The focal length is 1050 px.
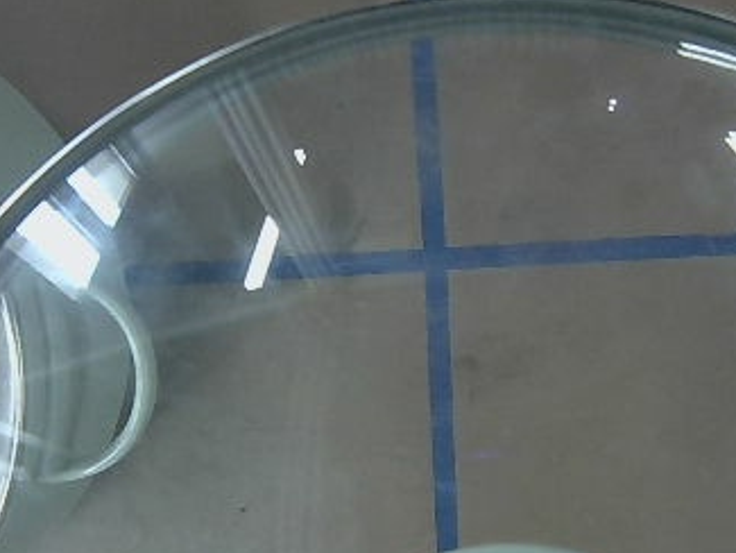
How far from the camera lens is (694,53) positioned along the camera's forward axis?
20.7 cm

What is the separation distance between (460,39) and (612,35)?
0.030 m

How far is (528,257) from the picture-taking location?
0.449 m

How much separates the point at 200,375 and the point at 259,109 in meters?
0.198

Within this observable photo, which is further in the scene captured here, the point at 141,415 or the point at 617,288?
the point at 617,288

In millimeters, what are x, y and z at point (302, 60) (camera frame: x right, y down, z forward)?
(-13, -43, 214)

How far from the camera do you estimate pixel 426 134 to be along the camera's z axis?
0.376 meters

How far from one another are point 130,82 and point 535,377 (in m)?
0.215

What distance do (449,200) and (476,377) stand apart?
8.2 cm

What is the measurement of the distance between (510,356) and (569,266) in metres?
0.048

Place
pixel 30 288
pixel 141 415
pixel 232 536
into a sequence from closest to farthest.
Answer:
1. pixel 30 288
2. pixel 141 415
3. pixel 232 536

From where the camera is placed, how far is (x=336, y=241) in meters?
0.416

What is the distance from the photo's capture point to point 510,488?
0.464 m

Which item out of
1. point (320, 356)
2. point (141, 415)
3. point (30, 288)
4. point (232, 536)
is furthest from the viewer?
point (320, 356)

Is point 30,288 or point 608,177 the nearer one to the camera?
point 30,288

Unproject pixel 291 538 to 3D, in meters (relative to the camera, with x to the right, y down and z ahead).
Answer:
(-0.031, 0.106, 0.422)

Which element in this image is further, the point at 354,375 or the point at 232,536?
the point at 354,375

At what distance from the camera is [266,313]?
42.0 centimetres

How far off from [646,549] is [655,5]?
0.321 metres

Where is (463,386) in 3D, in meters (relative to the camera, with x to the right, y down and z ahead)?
(0.042, 0.049, 0.461)

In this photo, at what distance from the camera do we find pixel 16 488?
13.85 inches

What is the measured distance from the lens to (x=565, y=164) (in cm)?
41.9

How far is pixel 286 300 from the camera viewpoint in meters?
0.431
